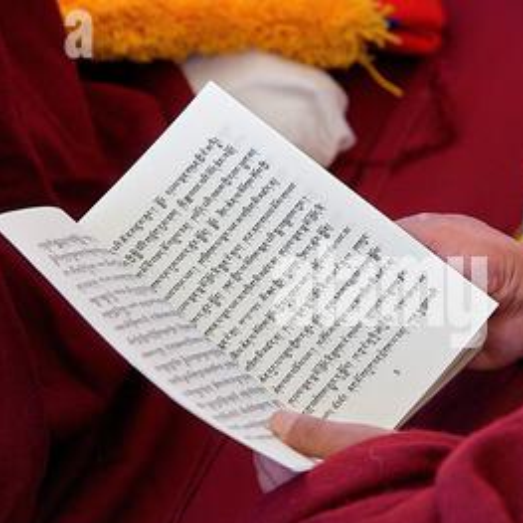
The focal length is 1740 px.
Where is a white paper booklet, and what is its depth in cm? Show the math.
Pixel: (255, 281)
Edges: (4, 213), (466, 360)
Apparent size = √((466 - 4)² + (360 - 213)²) = 485 px
Physical size ≈ 23.4 cm
Distance from the camera = focal length · physical size / apparent size = 1740 · 23.4 / 485 = 84.0 cm
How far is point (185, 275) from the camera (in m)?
0.834
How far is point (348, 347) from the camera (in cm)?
83.5
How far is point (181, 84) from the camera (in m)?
1.120
